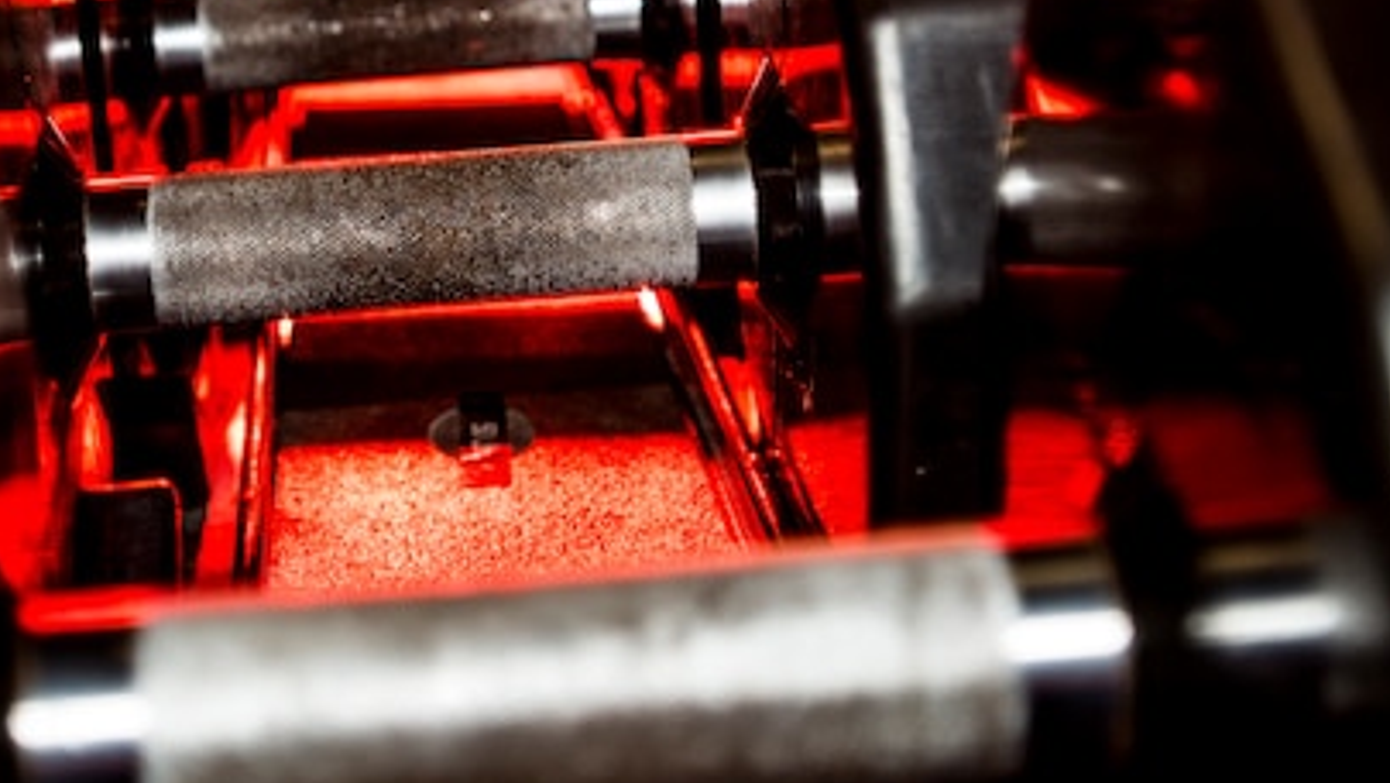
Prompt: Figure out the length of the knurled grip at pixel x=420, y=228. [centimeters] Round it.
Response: about 8 cm

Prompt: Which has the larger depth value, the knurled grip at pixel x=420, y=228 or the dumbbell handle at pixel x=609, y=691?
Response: the knurled grip

